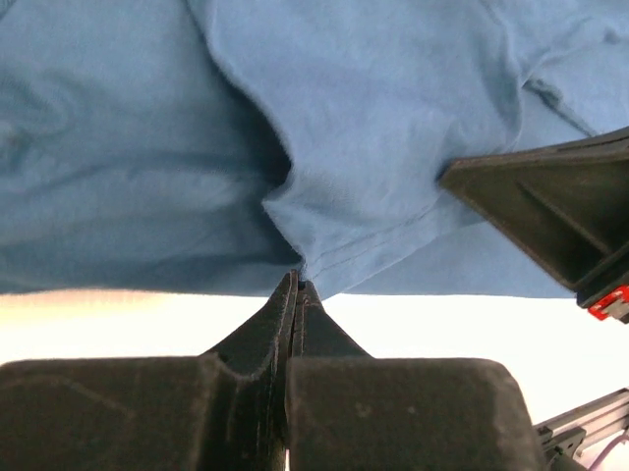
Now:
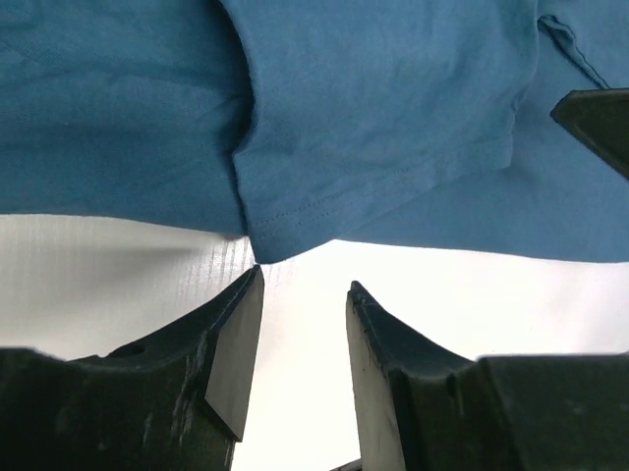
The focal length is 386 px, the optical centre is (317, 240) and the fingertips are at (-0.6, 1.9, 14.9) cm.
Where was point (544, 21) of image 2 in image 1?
[531, 85]
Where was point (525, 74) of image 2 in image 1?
[511, 134]
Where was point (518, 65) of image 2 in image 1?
[504, 127]
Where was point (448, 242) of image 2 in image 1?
[452, 289]
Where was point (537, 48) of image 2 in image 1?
[522, 111]
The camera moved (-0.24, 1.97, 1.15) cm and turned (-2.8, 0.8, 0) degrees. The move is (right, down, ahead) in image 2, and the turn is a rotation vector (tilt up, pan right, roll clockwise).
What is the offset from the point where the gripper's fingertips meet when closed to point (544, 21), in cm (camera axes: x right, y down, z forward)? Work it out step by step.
In image 1: (531, 85)
Lens distortion: small
With the camera's turn undone = (531, 85) rotated by (2.8, -0.8, 0) degrees = (528, 64)
Disparity in y = 64 - 21 = 43 px
Pixels from centre = 64 - 240 = -176 px
Depth = (focal length × move down - pixels from centre × move ahead) / disparity = (386 × 1.97 - (-176) × 1.15) / 43 = (760.42 - (-202.4)) / 43 = 962.82 / 43 = 22.4 cm
Right of the camera ≈ 13.4 cm
Down from the camera ≈ -12.9 cm
Offset = (right, down, depth) - fingertips = (13.4, -12.9, 22.4) - (-0.6, 1.9, 14.9) = (14.0, -14.8, 7.5) cm
Between the fingers? no
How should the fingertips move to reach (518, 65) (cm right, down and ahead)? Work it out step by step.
In image 1: (504, 127)
Lens distortion: small
With the camera's turn undone = (504, 127) rotated by (2.8, -0.8, 0) degrees = (500, 107)
Disparity in y = 107 - 65 = 42 px
Pixels from centre = 107 - 240 = -133 px
Depth = (focal length × move down - pixels from centre × move ahead) / disparity = (386 × 1.97 - (-133) × 1.15) / 42 = (760.42 - (-152.95)) / 42 = 913.37 / 42 = 21.7 cm
Right of the camera ≈ 11.5 cm
Down from the camera ≈ -10.0 cm
Offset = (right, down, depth) - fingertips = (11.5, -10.0, 21.7) - (-0.6, 1.9, 14.9) = (12.1, -11.9, 6.8) cm
Between the fingers? no
